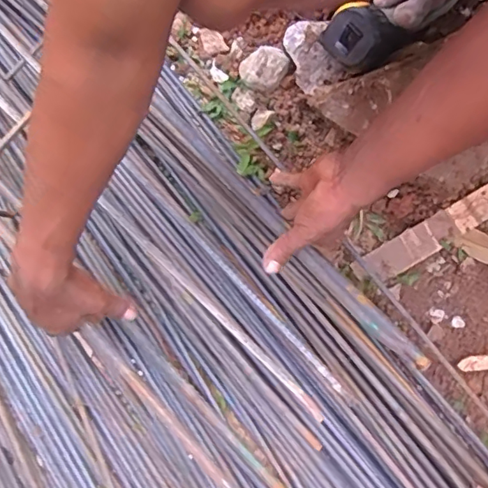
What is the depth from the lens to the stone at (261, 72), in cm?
69.3
